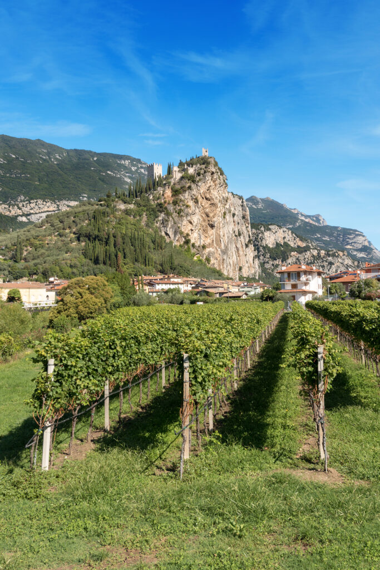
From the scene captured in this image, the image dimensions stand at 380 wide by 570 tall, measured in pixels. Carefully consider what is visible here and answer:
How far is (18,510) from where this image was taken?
17.9 ft

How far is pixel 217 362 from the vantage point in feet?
27.2

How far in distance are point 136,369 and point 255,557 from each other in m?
8.14

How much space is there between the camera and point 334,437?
26.0ft

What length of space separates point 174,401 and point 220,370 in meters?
3.95

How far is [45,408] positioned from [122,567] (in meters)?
4.00

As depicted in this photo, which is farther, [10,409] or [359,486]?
[10,409]

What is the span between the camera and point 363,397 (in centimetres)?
1062

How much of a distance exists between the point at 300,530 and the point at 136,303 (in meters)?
69.2

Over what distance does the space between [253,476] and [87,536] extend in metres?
3.09

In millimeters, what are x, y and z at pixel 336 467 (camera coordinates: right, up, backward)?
(2958, -3694, -6648)

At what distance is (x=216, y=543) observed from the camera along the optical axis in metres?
4.52

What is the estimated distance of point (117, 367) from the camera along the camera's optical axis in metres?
9.89

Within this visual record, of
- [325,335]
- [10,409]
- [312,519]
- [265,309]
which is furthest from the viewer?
[265,309]

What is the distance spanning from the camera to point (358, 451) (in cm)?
711

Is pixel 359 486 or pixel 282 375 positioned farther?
pixel 282 375

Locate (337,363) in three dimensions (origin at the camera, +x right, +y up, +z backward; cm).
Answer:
(372, -198, -829)

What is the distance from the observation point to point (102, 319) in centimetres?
1401

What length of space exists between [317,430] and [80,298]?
46851 mm

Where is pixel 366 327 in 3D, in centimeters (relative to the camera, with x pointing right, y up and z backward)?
(676, -163, -1257)

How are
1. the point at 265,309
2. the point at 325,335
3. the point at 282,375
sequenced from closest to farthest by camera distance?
the point at 325,335, the point at 282,375, the point at 265,309

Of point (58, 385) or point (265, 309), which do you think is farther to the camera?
point (265, 309)

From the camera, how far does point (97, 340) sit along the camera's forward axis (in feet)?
31.2
